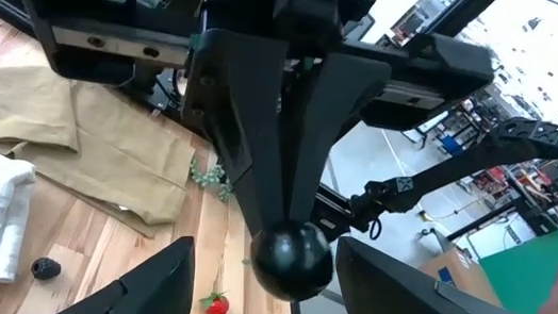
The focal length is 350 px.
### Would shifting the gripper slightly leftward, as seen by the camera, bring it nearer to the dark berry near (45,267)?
yes

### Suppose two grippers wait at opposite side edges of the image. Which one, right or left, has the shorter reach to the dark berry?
left

